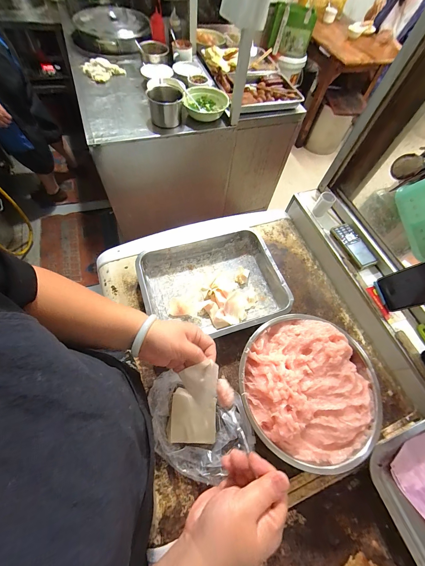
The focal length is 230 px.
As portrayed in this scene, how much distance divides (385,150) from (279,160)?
3.284 ft

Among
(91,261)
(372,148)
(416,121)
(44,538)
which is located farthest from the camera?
(91,261)

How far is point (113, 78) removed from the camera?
1.153 meters

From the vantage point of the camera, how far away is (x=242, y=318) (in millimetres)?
513

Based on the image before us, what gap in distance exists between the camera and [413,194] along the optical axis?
0.395 meters

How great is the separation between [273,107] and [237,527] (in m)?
1.441

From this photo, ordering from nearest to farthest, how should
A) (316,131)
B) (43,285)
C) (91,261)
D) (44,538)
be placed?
(44,538) < (43,285) < (91,261) < (316,131)

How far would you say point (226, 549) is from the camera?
21.8 centimetres

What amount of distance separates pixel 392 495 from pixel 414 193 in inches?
20.19

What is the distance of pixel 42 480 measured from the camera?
172 mm

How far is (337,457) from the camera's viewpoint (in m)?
0.351

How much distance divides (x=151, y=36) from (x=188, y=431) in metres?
1.812

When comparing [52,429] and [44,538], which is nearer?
[44,538]

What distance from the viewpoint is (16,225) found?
59.63 inches

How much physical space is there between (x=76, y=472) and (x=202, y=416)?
0.261m

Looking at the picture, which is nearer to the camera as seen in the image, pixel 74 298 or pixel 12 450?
pixel 12 450

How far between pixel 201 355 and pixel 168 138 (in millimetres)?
1045

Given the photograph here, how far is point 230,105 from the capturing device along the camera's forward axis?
104.7 centimetres

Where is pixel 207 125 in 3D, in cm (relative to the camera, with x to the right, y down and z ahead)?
(-2.1, -73.3, 108.5)

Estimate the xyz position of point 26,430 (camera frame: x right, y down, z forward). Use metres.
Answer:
(-0.143, 0.113, 0.178)

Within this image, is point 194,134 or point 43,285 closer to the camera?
point 43,285

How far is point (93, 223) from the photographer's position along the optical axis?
177.7 cm

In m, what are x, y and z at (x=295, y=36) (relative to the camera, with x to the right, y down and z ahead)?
(0.618, -1.841, 1.741)
